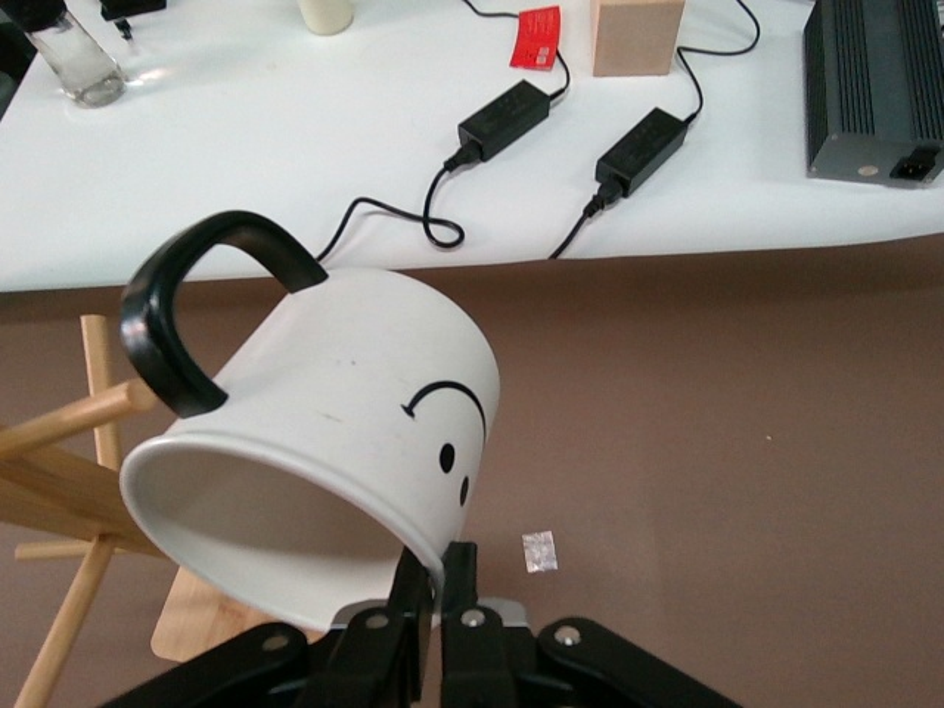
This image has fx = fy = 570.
To fit around the cup @ x=326, y=456, the fingers should spread 9.1 cm.
From the lens, the cup @ x=326, y=456 is about 12.8 cm away.
